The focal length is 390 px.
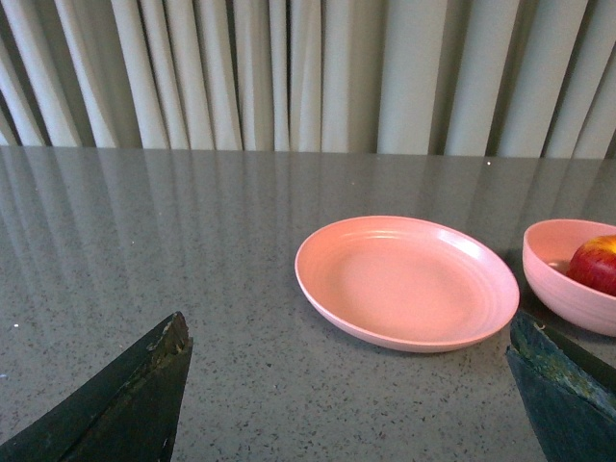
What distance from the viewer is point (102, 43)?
2.168 feet

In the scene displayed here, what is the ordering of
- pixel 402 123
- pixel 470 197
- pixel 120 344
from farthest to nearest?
pixel 402 123
pixel 470 197
pixel 120 344

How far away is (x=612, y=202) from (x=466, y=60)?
0.323m

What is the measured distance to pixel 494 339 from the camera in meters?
0.306

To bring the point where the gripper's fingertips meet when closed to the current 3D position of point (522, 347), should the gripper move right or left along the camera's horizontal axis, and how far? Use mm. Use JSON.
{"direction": "right", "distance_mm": 43}

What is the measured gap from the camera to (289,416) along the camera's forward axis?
0.796 feet

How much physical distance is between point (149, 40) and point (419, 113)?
0.480 metres

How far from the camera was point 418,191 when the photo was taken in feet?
1.916

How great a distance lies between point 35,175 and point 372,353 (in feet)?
2.004

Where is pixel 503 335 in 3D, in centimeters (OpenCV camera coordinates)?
(15.9, 8.0, 31.0)

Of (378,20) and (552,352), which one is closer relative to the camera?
(552,352)

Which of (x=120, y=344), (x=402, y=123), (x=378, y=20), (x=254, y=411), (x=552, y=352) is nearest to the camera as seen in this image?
(x=552, y=352)

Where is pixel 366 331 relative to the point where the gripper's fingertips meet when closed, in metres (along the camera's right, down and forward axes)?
(0.033, 0.046, 0.173)

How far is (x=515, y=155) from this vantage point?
0.731 m

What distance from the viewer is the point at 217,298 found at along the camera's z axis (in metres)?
0.346

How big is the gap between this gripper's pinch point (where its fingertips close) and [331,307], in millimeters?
232

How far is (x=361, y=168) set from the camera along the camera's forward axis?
0.667m

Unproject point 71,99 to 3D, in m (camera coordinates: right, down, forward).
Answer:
(-0.439, -0.255, 0.706)

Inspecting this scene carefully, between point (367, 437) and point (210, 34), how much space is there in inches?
24.85

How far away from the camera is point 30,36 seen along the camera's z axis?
24.77 inches

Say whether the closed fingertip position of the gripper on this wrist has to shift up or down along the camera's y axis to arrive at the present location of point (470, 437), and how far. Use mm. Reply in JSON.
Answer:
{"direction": "down", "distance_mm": 101}

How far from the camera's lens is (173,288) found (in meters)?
0.358

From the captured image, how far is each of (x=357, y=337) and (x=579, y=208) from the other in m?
0.443

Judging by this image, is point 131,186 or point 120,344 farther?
point 131,186

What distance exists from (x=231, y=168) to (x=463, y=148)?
437 mm

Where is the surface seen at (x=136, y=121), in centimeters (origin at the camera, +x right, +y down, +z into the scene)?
(-33.0, -22.1, 73.3)

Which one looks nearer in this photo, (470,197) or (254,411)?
(254,411)
